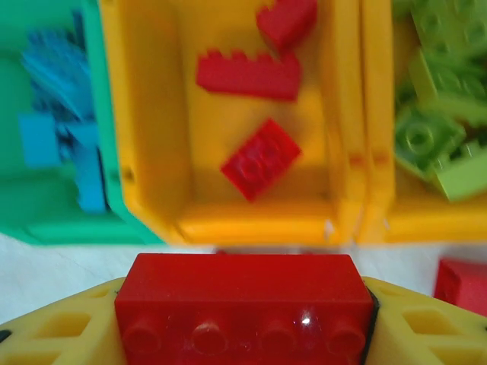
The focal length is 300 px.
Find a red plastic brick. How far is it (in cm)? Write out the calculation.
Position in the image: (249, 309)
Edges: (116, 309), (372, 309)
Size in pixels = 372 − 116 = 256 px
Physical size ≈ 5.9 cm
Depth = focal length × physical size / size in pixels = 300 × 5.9 / 256 = 6.9 cm
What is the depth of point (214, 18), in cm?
20.6
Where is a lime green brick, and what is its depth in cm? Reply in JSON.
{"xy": [427, 134], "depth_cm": 16.3}
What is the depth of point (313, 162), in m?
0.208
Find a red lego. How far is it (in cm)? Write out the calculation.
Position in the image: (264, 77)
Edges: (198, 66), (300, 78)
Size in pixels = √((300 − 198)² + (78 − 66)²) = 103 px
Physical size ≈ 6.3 cm
Depth = focal length × physical size / size in pixels = 300 × 6.3 / 103 = 18.3 cm
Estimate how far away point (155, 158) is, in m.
0.174
